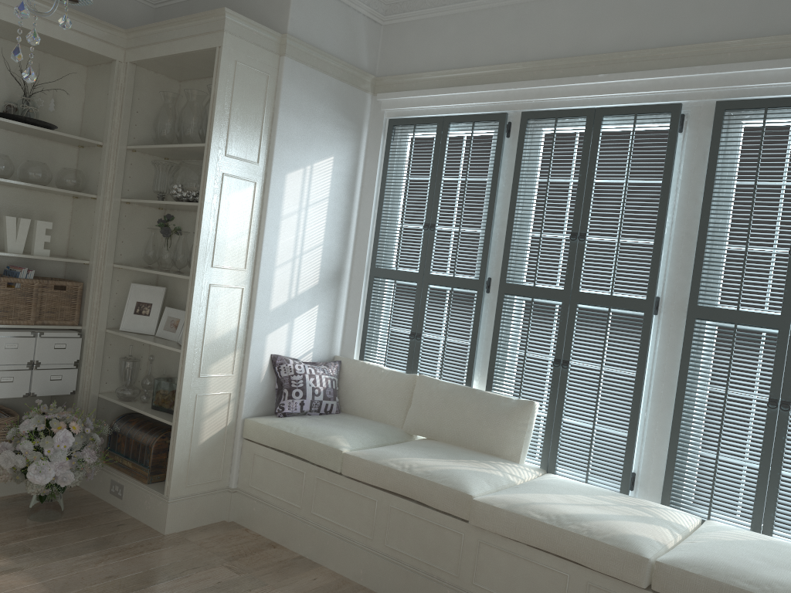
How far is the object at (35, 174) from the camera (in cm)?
404.7
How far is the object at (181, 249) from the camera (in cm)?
413.1
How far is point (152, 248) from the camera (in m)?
4.270
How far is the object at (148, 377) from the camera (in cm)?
435.3
